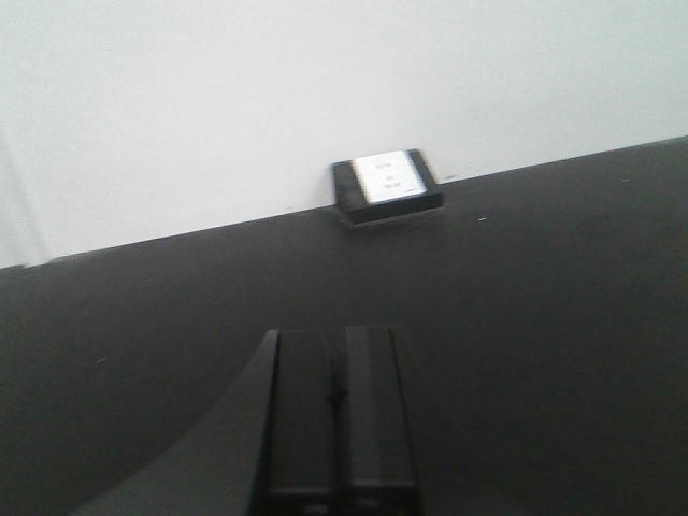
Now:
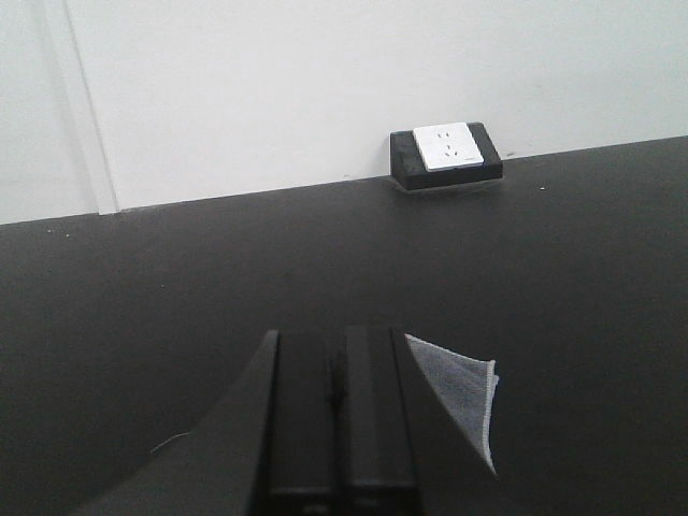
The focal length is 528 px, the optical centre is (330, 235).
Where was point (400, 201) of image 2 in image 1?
[345, 238]
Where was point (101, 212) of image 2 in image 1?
[27, 264]
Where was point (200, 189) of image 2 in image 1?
[135, 232]
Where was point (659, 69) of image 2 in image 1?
[588, 88]
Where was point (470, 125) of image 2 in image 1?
[409, 152]
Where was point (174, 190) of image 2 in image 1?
[107, 235]
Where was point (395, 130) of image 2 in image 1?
[334, 161]
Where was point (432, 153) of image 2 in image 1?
[375, 185]
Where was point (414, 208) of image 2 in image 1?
[359, 246]
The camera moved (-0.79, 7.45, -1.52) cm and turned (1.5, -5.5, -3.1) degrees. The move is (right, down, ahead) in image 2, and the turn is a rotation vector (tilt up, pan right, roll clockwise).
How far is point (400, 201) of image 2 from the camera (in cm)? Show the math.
Same point in image 1: (345, 238)
Lens distortion: small
With the camera's turn undone = (345, 238) rotated by (-1.5, 5.5, 3.1) degrees = (395, 254)
Shift in y = 254 - 201 = 53 px
Pixels from centre = 254 - 235 = 19 px
Depth = (focal length · move down - pixels from centre · move ahead) / shift = (528 · 7.45 - 19 · (-1.52)) / 53 = (3933.6 - (-28.88)) / 53 = 3962.48 / 53 = 74.8 cm
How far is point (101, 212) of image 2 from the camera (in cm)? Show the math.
Same point in image 1: (27, 264)
Lens distortion: small
With the camera's turn undone = (27, 264) rotated by (-1.5, 5.5, 3.1) degrees = (89, 262)
Shift in y = 262 - 212 = 50 px
Pixels from centre = 262 - 235 = 27 px
Depth = (focal length · move down - pixels from centre · move ahead) / shift = (528 · 7.45 - 27 · (-1.52)) / 50 = (3933.6 - (-41.04)) / 50 = 3974.64 / 50 = 79.5 cm
